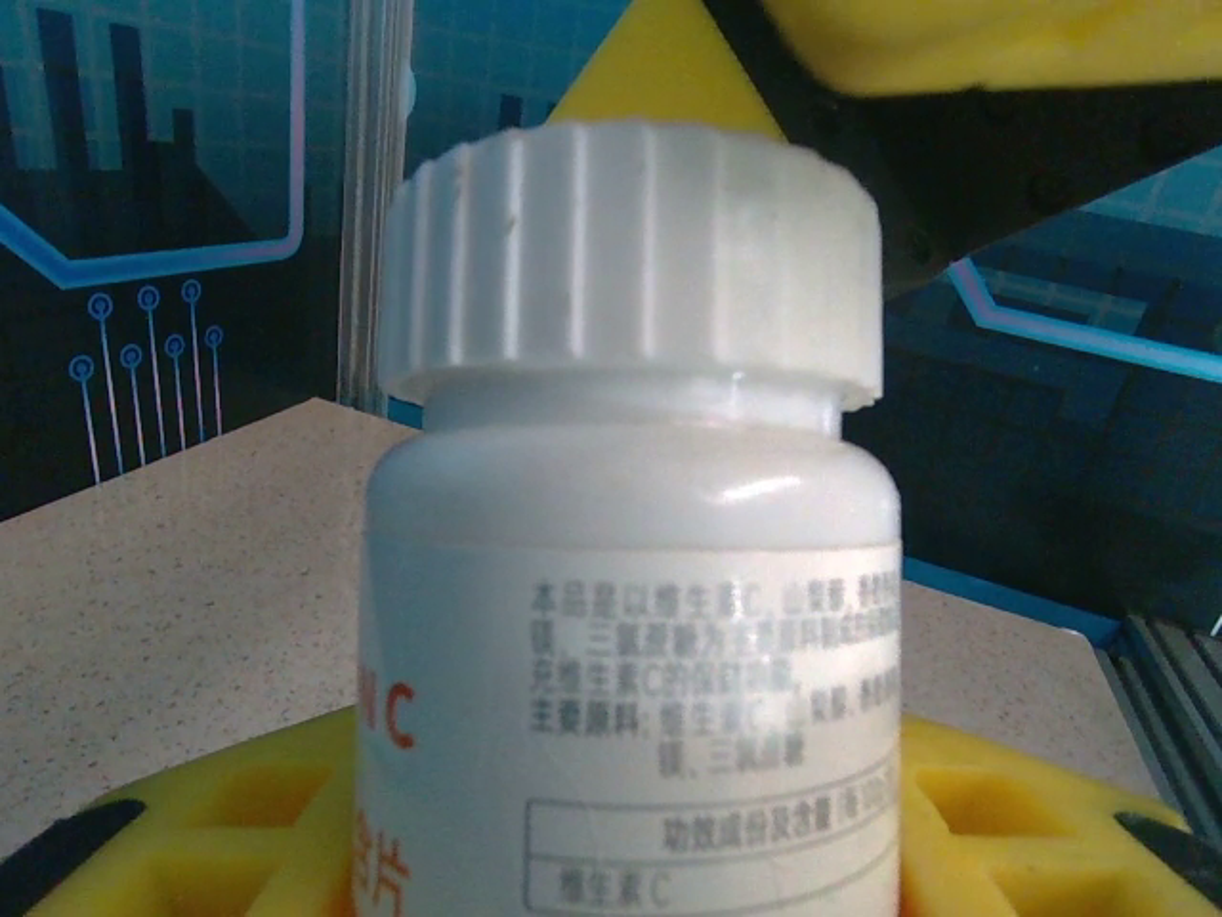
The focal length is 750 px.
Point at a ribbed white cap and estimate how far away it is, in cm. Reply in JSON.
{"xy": [566, 247], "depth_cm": 4.7}
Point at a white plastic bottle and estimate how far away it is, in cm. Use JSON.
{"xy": [631, 707], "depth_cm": 4.5}
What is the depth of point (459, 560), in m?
0.048
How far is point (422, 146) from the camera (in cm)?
67.0
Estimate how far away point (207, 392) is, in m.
0.595
